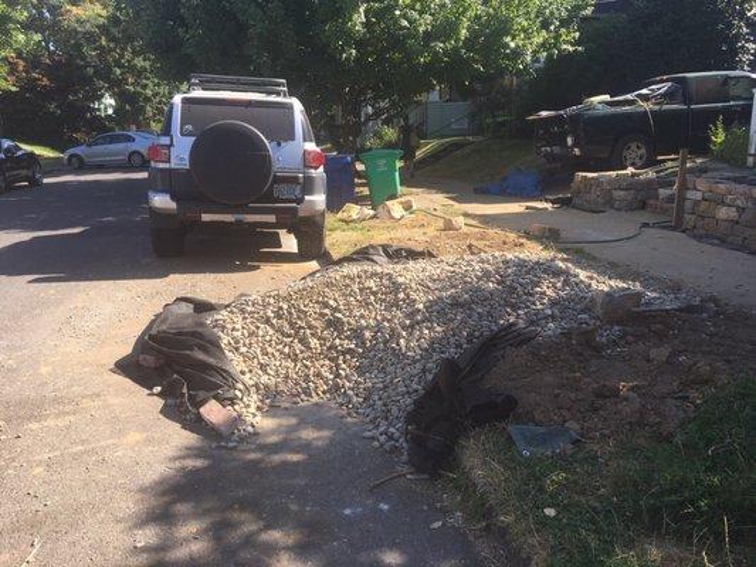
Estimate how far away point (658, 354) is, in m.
4.848
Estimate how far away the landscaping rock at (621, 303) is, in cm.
558.2
